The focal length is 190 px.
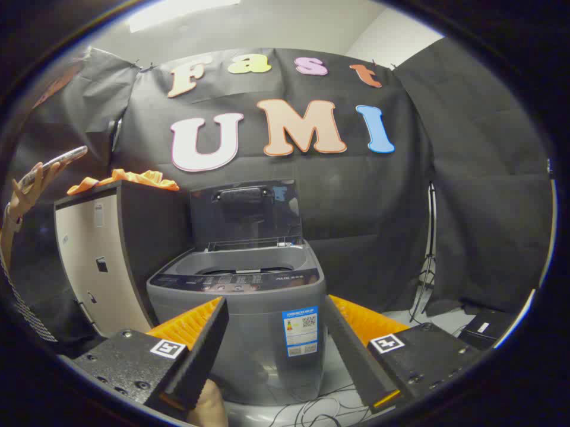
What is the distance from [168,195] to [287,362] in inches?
23.32

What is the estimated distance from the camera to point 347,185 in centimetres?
73.9

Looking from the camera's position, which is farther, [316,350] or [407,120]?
[407,120]

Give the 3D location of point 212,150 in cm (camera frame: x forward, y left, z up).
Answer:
(66.0, 26.7, 27.5)

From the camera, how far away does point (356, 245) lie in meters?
0.762

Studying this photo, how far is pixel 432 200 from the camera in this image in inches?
34.78

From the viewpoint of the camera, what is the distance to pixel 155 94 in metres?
0.649

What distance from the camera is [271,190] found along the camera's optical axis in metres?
0.593

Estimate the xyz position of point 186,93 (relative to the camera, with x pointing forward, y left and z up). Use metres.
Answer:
(0.682, 0.466, 0.678)

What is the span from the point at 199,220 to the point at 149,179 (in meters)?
0.229

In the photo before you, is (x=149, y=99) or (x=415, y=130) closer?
(x=149, y=99)

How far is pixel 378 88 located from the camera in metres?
0.798

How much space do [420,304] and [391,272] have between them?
614 mm

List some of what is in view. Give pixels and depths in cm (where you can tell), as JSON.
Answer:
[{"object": "grey top-loading washing machine", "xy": [243, 320], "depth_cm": 29.2}, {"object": "dark-and-cream cabinet", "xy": [100, 267]}]

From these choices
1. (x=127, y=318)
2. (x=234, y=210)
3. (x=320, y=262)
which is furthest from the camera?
(x=320, y=262)

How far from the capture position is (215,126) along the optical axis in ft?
2.218

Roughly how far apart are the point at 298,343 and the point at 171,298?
274mm

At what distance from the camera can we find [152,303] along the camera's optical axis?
1.008ft
